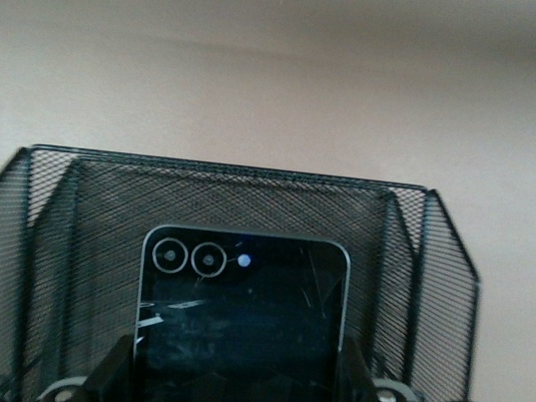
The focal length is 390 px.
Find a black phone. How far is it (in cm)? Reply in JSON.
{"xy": [239, 314], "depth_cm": 14.2}
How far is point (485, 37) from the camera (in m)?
0.318
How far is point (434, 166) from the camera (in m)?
0.316
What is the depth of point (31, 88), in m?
0.280
